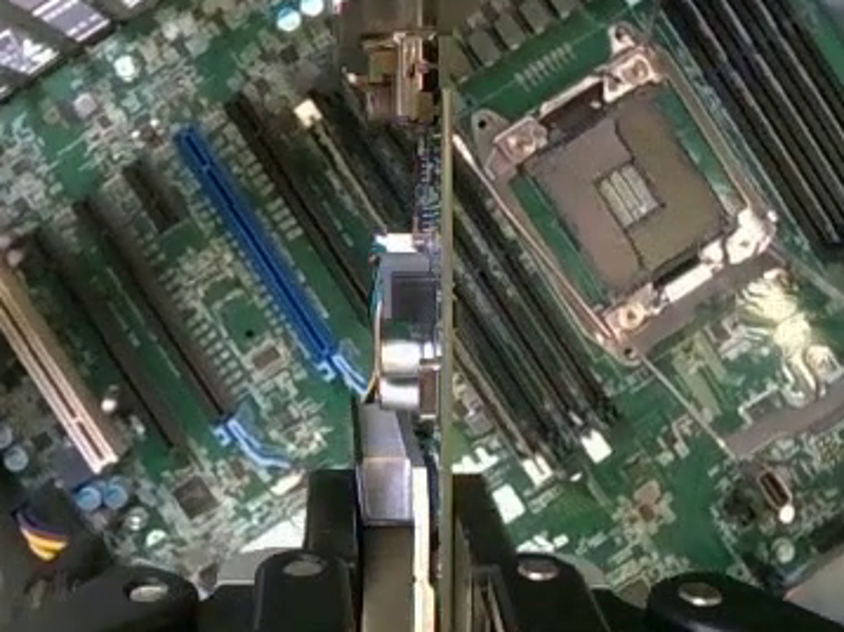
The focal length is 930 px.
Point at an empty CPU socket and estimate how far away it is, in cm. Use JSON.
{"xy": [625, 194], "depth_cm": 31.6}
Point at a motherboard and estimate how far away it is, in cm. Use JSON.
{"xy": [168, 324], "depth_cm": 31.0}
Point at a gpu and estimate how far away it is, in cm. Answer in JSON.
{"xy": [413, 279], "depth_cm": 15.0}
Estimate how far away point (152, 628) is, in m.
0.095
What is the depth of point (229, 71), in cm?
31.8
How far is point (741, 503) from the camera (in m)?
0.315
